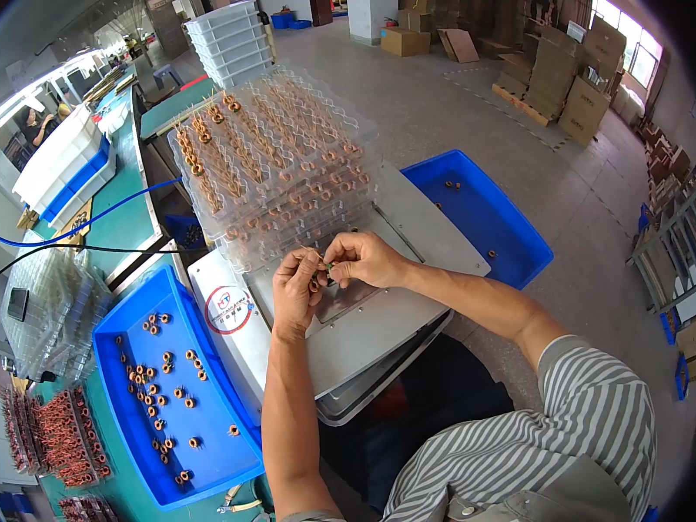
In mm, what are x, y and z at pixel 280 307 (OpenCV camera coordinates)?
(-98, 68, 376)

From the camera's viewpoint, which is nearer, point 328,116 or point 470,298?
point 470,298

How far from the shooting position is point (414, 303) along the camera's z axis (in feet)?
1.450

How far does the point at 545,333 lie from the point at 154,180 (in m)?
1.079

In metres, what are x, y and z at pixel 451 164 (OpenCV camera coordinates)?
(0.320, -0.297, 0.742)

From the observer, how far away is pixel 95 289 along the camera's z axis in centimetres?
44.8

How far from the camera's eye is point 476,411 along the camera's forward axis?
0.449 m

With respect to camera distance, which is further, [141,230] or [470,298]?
[141,230]

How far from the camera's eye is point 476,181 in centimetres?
69.3

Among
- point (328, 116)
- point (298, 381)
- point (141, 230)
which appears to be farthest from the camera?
point (141, 230)

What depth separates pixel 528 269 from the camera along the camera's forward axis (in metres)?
0.571

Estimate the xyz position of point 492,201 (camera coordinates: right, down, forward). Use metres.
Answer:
(0.407, -0.170, 0.659)

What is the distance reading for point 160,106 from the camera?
3.370ft

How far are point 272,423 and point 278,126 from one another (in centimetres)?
45.9

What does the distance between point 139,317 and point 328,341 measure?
0.431m

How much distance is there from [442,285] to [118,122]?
5.905ft

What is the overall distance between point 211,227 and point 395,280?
278mm

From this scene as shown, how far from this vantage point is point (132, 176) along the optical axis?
712 millimetres

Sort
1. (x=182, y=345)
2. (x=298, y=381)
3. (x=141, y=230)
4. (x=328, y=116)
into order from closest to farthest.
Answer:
(x=298, y=381), (x=328, y=116), (x=182, y=345), (x=141, y=230)

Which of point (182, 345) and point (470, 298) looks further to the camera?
point (182, 345)

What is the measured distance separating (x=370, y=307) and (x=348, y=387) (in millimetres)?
212

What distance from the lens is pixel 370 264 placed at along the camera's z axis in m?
0.369

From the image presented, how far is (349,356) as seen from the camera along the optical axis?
404 mm
